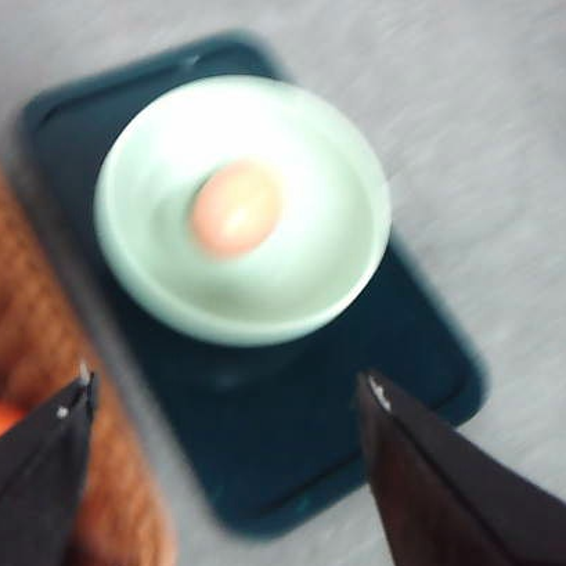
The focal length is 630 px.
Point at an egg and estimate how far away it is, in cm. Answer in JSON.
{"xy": [238, 204], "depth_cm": 34.9}
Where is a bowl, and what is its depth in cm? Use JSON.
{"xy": [276, 294], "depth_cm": 32.6}
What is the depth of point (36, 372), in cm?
26.9
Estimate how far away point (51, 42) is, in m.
0.39
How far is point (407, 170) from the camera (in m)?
0.39
